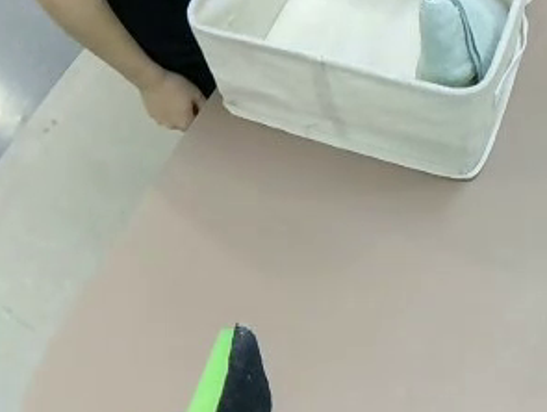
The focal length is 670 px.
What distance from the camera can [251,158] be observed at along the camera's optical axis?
676 millimetres

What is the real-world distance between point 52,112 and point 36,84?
14.2cm

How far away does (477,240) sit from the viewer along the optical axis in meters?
0.591

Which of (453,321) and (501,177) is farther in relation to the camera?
(501,177)

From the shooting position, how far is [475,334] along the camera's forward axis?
0.556 meters

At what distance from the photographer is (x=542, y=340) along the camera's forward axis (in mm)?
540

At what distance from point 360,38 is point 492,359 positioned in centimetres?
36.4

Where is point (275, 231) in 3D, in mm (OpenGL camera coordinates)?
(1, -24, -637)

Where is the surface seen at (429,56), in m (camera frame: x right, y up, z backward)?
(0.129, 0.124, -0.541)

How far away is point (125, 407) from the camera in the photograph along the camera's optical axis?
23.38 inches

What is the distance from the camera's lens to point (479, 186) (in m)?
0.611

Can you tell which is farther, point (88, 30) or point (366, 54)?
point (88, 30)

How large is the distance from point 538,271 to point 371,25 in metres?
0.323

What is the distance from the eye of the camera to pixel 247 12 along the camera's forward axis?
67.8 centimetres

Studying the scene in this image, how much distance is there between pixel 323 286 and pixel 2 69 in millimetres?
1783

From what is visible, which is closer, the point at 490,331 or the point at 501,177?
the point at 490,331

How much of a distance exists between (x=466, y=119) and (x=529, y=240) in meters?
0.137

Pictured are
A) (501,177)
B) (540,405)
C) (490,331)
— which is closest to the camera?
(540,405)

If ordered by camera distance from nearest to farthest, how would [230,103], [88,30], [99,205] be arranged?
1. [230,103]
2. [88,30]
3. [99,205]

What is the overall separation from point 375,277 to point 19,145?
5.086 feet

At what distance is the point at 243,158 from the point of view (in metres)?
0.677

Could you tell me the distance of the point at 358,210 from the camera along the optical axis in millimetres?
628

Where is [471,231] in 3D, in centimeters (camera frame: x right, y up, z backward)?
(17.9, -2.5, -59.5)
